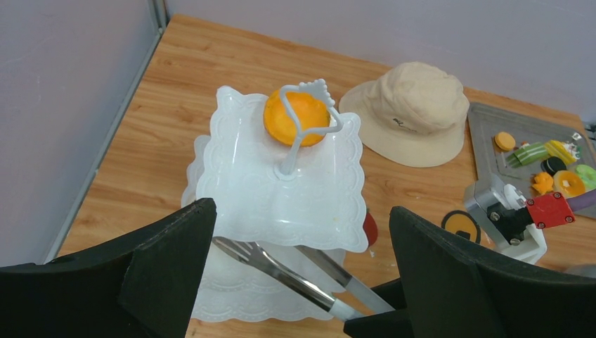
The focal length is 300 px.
Query: What's the camera depth reading for point <267, 166>?
Result: 0.273 metres
Query: Find the distance between point <462, 251> and the camera.
Result: 0.087 metres
Query: Who's farther from the camera here, point <154, 157> or point <489, 132>?
Result: point <489, 132>
Query: In the actual world, point <166, 320> is how far from point <154, 157>?
Result: 0.485 metres
Query: Depth-wise, which is further back, point <287, 60> or point <294, 193>?
Result: point <287, 60>
Query: What distance is there between point <462, 251> and point <287, 60>?
Result: 0.677 metres
